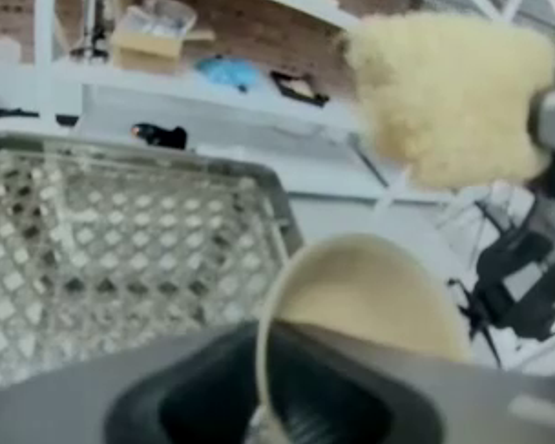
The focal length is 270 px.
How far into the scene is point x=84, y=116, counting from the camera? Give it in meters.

1.138 meters

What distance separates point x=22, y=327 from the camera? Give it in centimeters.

22.8 centimeters

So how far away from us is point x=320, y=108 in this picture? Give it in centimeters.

113.8 centimeters

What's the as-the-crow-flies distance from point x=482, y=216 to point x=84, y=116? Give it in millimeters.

2702 millimeters

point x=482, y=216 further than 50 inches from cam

yes

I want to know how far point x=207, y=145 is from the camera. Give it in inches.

51.7 inches

